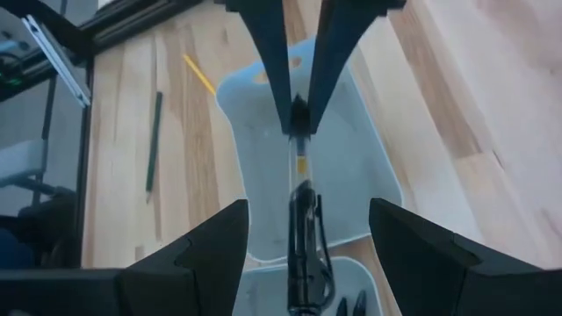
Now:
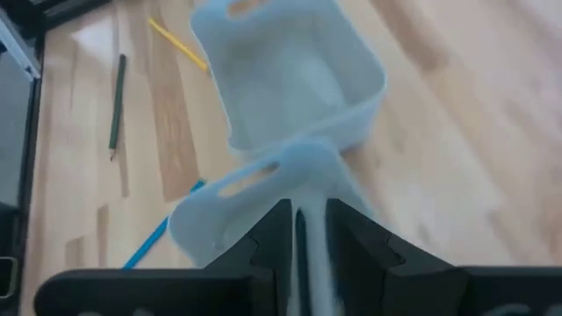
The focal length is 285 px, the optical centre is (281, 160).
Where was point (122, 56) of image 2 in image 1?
[159, 94]
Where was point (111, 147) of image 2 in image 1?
[147, 189]
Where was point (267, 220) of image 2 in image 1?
on the gripper
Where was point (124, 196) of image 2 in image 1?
[157, 239]
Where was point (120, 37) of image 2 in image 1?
[158, 69]
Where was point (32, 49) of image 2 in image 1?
[83, 74]
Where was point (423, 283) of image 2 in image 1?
on the gripper
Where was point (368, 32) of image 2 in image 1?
[400, 100]
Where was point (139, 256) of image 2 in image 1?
hidden
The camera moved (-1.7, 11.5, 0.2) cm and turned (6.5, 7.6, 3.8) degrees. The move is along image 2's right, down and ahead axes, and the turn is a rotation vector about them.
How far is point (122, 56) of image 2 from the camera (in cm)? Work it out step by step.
Match in image 1: (159, 94)
Lens distortion: small
With the camera's turn undone = (159, 94) rotated by (-6.5, -7.6, -3.8) degrees = (111, 134)
Parallax in y = 134 - 56 = 78 px
Pixels from centre = 134 - 160 = -26 px
Depth = (focal length * move down - pixels from centre * move ahead) / parallax = (285 * 11.5 - (-26) * 0.2) / 78 = (3277.5 - (-5.2)) / 78 = 3282.7 / 78 = 42.1 cm
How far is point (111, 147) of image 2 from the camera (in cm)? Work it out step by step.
Match in image 1: (147, 189)
Lens distortion: small
With the camera's turn undone = (147, 189) rotated by (-6.5, -7.6, -3.8) degrees = (98, 237)
Parallax in y = 237 - 147 = 90 px
Pixels from centre = 237 - 160 = 77 px
Depth = (focal length * move down - pixels from centre * move ahead) / parallax = (285 * 11.5 - 77 * 0.2) / 90 = (3277.5 - 15.4) / 90 = 3262.1 / 90 = 36.2 cm
